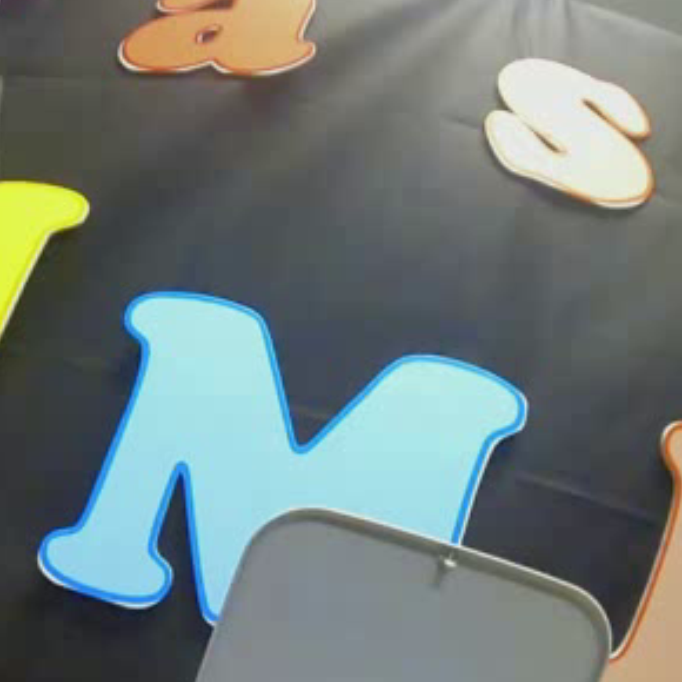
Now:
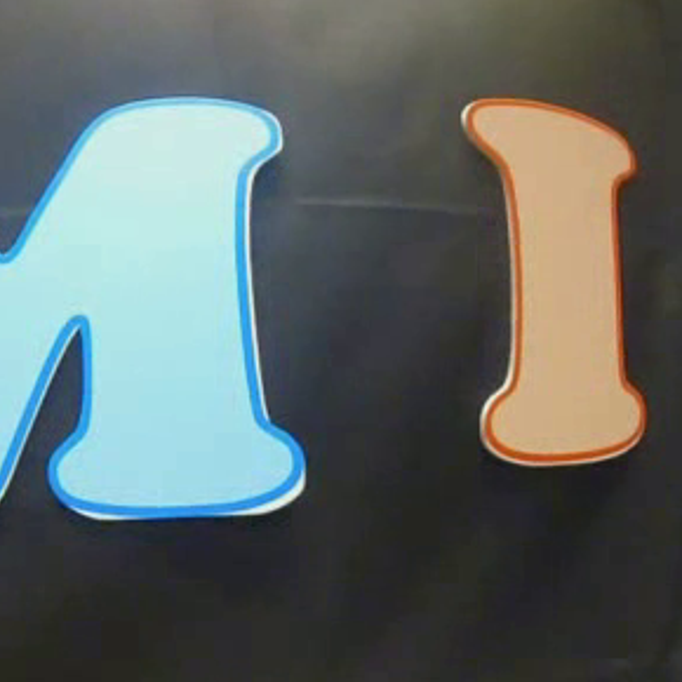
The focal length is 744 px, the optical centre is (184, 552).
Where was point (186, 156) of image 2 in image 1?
[451, 414]
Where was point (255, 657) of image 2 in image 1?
out of view
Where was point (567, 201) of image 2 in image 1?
out of view
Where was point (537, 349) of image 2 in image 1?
[650, 632]
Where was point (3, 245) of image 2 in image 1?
[302, 438]
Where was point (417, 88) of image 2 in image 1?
[641, 393]
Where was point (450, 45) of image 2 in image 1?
[681, 356]
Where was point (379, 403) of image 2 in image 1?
hidden
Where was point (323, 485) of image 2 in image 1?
out of view
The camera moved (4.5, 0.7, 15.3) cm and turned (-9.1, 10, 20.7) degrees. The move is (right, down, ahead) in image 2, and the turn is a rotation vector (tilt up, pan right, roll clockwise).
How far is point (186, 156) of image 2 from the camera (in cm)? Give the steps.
In image 1: (451, 414)
Lens distortion: too large to triangulate
Estimated depth ≈ 38.5 cm
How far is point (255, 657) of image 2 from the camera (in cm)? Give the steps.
In image 1: out of view, so can't triangulate
Estimated depth ≈ 45.8 cm
